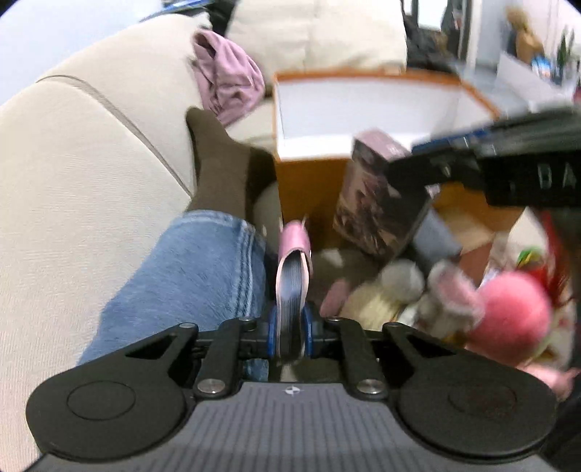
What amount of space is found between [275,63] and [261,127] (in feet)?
0.552

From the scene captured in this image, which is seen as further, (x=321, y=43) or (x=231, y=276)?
(x=321, y=43)

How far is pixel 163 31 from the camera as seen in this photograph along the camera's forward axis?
414 millimetres

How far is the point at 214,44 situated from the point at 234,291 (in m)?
0.511

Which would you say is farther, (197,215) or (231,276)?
(197,215)

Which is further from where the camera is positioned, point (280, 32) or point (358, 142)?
point (280, 32)

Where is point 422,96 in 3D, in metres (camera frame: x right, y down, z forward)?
(0.209, -0.236, 0.351)

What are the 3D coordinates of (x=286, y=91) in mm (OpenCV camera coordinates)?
(-7, -212, 336)

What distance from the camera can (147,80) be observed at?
0.338m

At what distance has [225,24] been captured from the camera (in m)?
0.561

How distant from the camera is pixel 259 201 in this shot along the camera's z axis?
0.367 meters

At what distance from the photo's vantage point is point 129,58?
1.020 ft

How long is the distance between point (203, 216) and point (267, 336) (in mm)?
173

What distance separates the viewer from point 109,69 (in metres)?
0.273

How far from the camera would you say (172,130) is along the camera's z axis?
37.4 cm

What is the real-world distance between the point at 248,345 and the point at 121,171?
0.280 meters

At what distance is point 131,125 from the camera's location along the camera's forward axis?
0.297m

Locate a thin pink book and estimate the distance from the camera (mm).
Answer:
[293, 269], 157 mm
